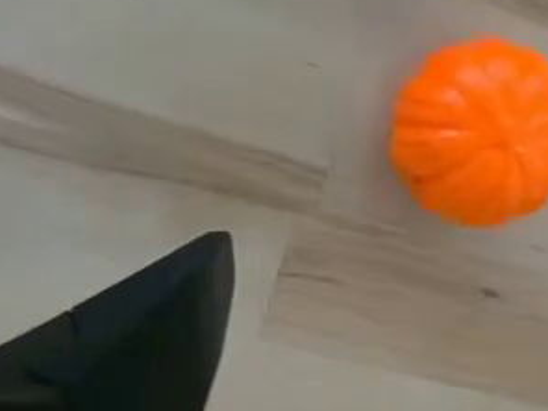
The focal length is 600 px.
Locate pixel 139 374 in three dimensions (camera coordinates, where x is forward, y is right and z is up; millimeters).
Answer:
(76, -15, -20)

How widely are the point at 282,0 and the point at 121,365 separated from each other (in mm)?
129

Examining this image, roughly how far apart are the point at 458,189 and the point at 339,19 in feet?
0.205

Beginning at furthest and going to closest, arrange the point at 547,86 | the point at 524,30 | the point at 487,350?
the point at 487,350
the point at 524,30
the point at 547,86

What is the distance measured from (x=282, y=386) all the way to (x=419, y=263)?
0.058 metres

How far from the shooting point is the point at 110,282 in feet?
0.624

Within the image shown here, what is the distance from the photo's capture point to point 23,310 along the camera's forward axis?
19.2cm

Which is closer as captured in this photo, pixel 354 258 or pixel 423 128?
pixel 423 128

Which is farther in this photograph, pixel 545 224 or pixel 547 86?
pixel 545 224

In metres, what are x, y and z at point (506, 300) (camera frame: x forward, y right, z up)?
(0.193, 0.077, -0.032)

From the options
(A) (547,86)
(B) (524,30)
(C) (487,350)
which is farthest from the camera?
(C) (487,350)

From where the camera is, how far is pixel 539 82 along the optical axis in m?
0.148

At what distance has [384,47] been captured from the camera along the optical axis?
17.6 cm

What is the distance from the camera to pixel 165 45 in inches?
6.94

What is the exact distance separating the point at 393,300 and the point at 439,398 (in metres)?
0.038

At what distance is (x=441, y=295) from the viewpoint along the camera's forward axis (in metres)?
0.192

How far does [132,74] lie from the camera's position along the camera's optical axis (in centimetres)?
17.8

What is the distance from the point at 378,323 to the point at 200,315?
0.112 m

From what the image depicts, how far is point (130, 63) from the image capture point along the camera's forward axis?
17.8 centimetres

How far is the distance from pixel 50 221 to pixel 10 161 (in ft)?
0.065

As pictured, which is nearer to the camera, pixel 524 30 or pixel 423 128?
pixel 423 128

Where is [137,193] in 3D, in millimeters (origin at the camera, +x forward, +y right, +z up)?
(185, -38, 4)

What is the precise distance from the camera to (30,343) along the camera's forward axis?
0.072 meters
